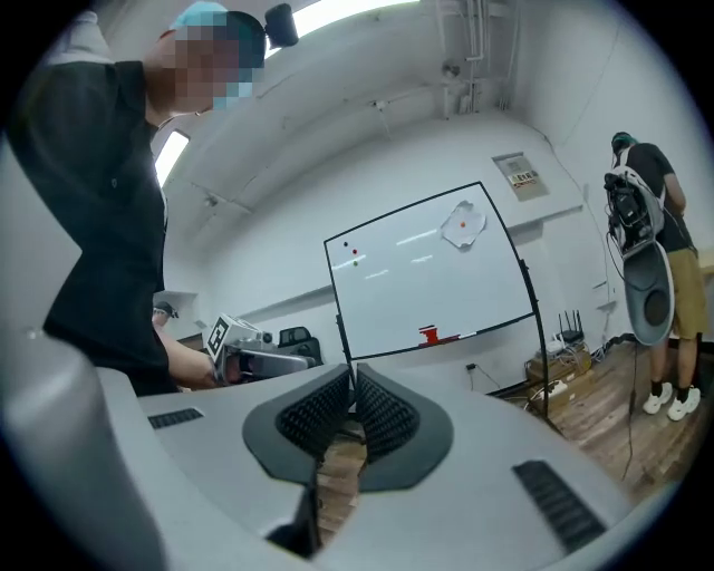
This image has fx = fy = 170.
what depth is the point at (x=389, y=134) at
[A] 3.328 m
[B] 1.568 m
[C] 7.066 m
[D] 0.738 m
B
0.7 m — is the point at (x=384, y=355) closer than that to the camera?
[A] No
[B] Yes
A
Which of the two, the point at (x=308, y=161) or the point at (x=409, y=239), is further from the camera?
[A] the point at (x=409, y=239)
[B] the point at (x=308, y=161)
B
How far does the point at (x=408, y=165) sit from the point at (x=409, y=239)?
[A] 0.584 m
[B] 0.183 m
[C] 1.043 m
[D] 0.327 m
C
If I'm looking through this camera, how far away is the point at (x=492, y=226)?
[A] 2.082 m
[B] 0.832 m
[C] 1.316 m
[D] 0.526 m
B
